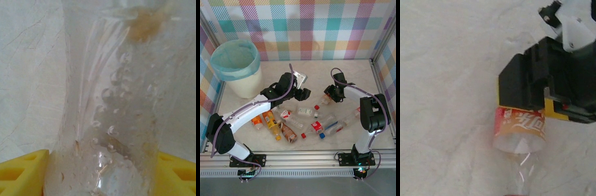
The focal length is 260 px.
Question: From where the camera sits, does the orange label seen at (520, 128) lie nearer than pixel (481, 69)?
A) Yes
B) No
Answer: A

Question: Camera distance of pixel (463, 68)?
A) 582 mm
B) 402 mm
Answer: B

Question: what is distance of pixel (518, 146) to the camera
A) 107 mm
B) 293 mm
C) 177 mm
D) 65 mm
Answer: B

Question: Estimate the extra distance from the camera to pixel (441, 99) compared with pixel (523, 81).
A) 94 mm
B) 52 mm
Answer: A

